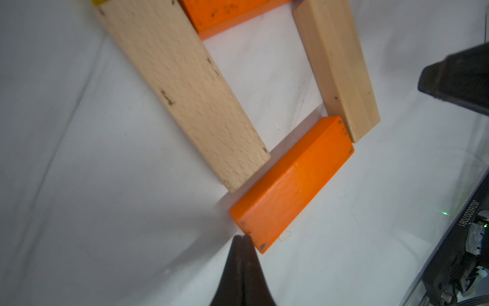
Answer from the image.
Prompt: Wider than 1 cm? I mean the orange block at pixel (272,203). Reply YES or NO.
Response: YES.

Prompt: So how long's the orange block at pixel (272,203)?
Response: 8.7 cm.

